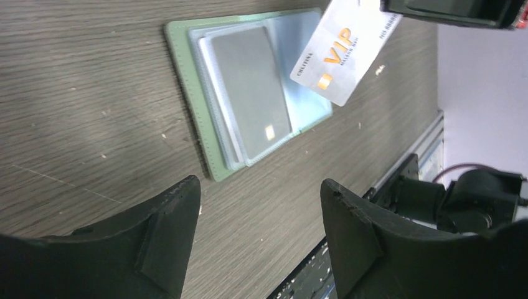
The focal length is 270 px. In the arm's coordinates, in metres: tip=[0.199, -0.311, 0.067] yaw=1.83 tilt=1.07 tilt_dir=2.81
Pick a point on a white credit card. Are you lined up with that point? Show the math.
White credit card: pixel (354, 29)
Spot straight below the gripper: (210, 174)
Error right in the picture ≈ 0.081 m
Error up in the picture ≈ 0.102 m
Picture right, in the arm's axes = (cos(yaw), sin(yaw)) = (cos(1.83), sin(1.83)) = (-0.256, 0.967)
Picture up, in the arm's axes = (-sin(yaw), cos(yaw)) = (-0.967, -0.256)
Move = error right × picture right + error up × picture up = 0.081 × (-0.256, 0.967) + 0.102 × (-0.967, -0.256) = (-0.119, 0.052) m
Target = tip + move = (0.199, -0.311) + (-0.119, 0.052) = (0.080, -0.259) m
Distance to move = √((-0.119)² + 0.052²) = 0.130 m
Lined up (within 0.02 m)? 0.130 ≥ 0.02, so no
